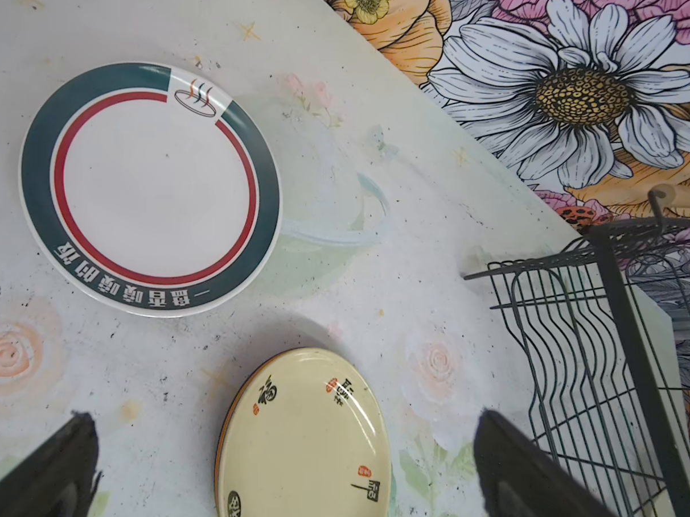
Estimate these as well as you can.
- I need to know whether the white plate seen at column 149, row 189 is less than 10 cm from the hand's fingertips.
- No.
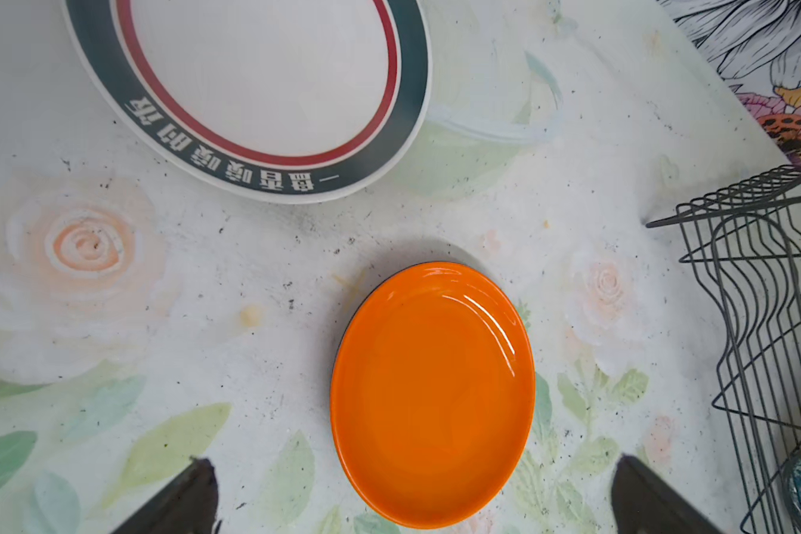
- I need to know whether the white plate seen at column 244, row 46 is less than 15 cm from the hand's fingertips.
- No.
